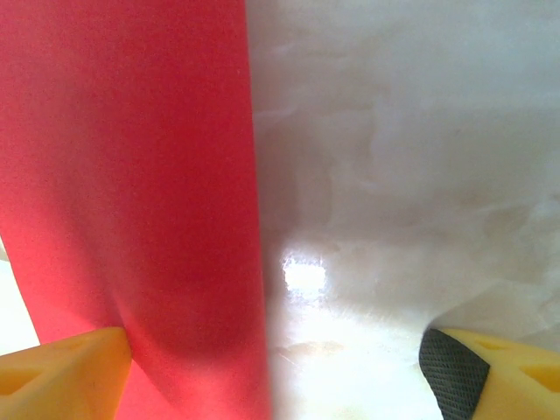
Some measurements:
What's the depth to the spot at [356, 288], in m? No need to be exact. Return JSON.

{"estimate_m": 0.09}

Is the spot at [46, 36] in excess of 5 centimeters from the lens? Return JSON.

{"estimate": true}

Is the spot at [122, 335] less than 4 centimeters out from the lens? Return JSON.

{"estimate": false}

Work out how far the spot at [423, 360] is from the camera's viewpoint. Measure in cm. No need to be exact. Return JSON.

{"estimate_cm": 9}

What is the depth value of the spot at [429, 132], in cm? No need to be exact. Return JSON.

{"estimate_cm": 7}

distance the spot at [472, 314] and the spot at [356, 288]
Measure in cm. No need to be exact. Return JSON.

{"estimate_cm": 3}

